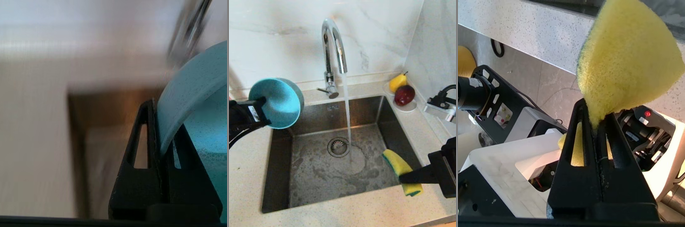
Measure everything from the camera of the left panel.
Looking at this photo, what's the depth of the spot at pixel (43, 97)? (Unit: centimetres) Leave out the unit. 42
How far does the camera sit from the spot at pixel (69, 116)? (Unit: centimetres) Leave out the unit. 41
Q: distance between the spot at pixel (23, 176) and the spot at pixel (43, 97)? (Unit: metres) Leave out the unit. 0.15
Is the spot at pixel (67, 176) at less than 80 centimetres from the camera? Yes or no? Yes.
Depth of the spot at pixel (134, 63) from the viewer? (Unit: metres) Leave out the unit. 0.50
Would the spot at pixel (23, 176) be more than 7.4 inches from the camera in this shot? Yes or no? Yes.
